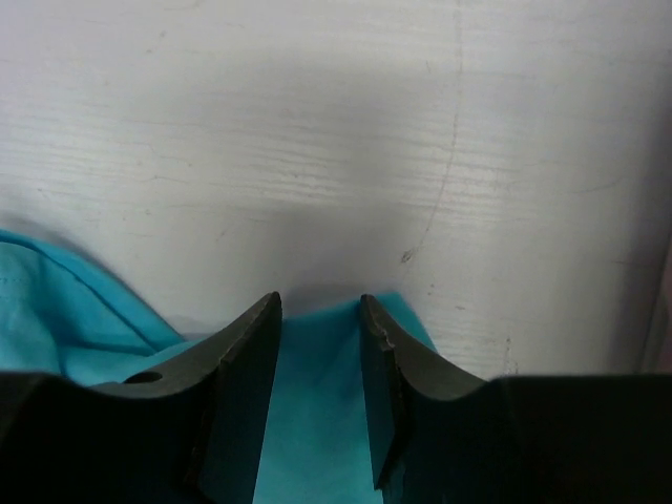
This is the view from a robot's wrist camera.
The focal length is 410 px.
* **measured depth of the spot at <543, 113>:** 13.3 cm
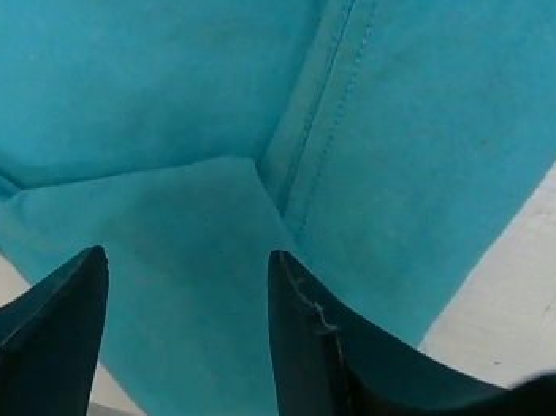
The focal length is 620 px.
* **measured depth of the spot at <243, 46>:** 16.7 cm
